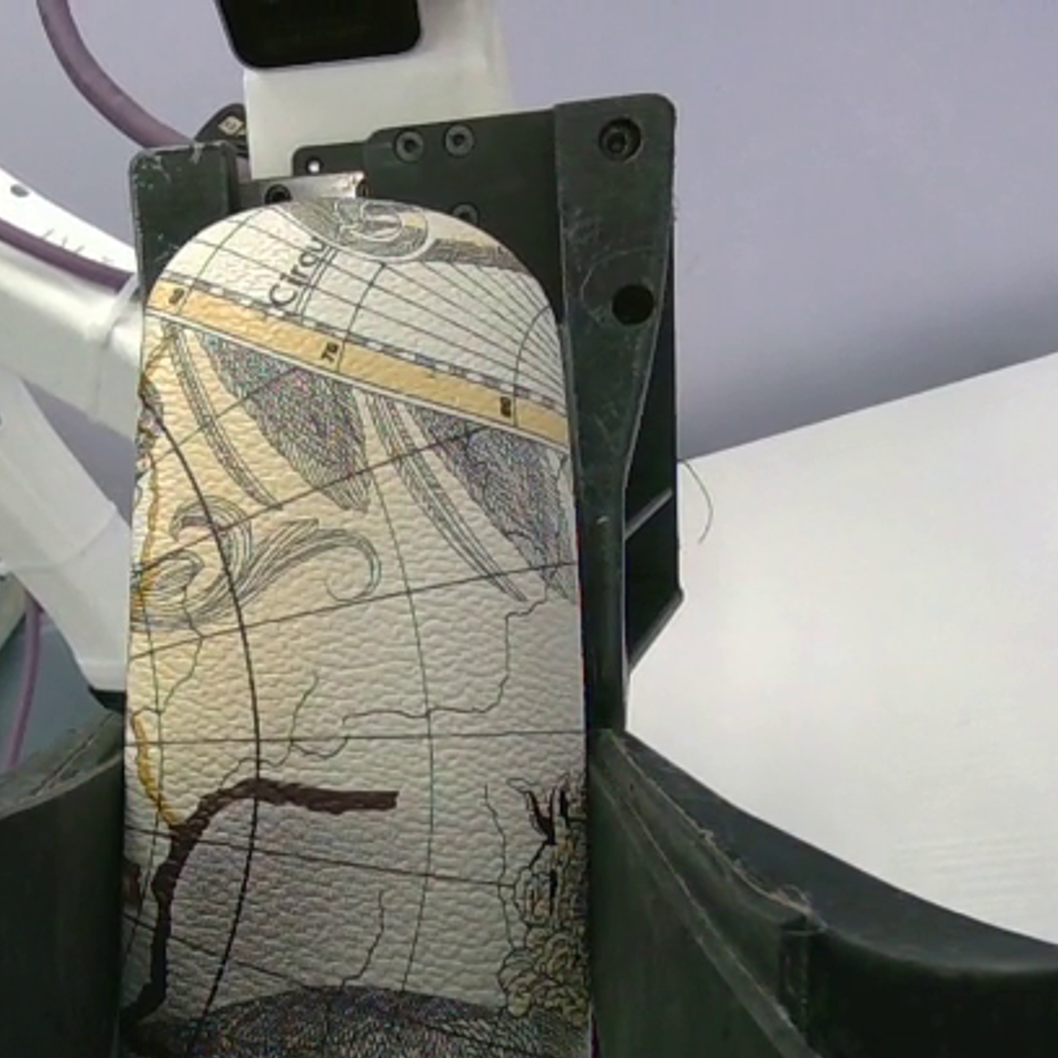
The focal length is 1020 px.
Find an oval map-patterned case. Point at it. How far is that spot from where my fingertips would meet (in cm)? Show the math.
Where the fingertips would meet: at (360, 742), depth: about 14.9 cm
Oval map-patterned case: at (359, 991), depth: about 12.2 cm
Forward = object depth - fingertip depth = 12.2 - 14.9 = -2.7 cm
Right of the fingertips: about 0.0 cm
Down from the fingertips: about 2.7 cm
Straight-line distance = sqrt(forward^2 + right^2 + down^2) = sqrt((-2.7)^2 + 0.0^2 + 2.7^2) = 3.8 cm
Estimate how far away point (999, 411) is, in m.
0.61
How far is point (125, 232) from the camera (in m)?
0.70
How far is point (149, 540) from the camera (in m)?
0.13
